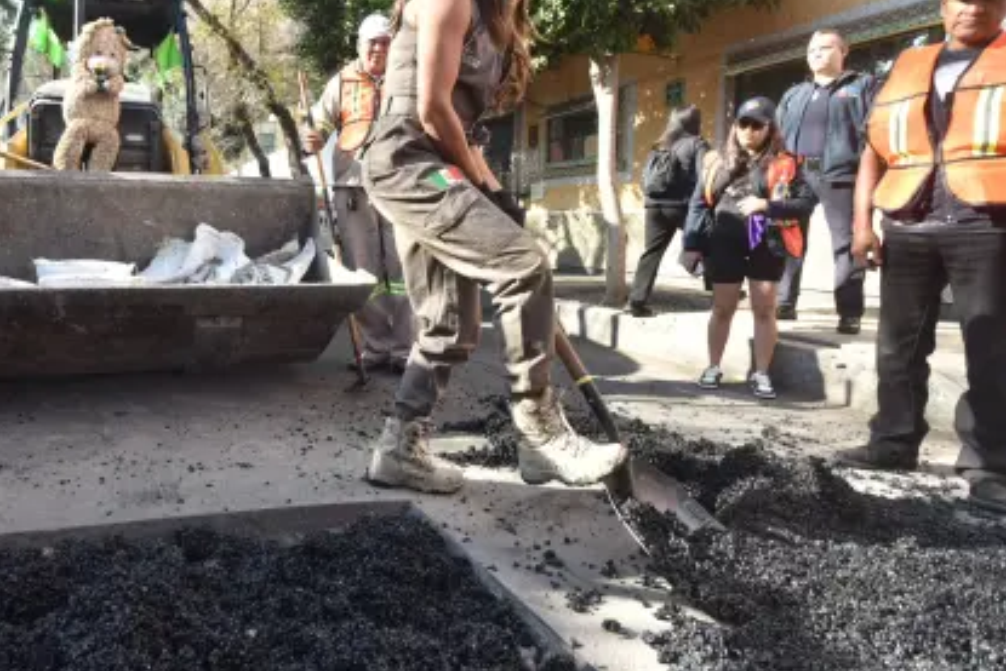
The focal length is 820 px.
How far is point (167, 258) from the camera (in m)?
4.238
